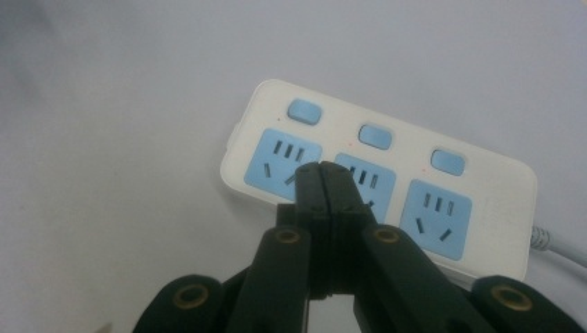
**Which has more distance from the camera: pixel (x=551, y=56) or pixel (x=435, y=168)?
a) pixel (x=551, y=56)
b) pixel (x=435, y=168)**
a

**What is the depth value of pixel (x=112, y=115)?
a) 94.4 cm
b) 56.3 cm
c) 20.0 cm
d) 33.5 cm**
c

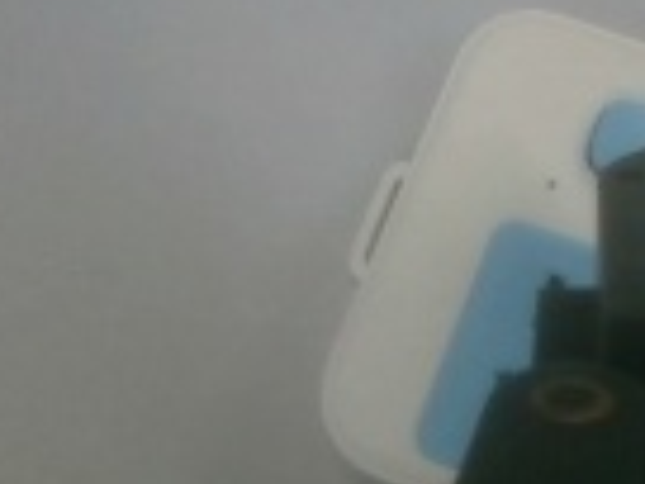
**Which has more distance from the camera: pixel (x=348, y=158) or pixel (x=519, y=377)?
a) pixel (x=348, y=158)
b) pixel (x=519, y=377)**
a

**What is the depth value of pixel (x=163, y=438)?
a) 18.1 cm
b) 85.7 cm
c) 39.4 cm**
a

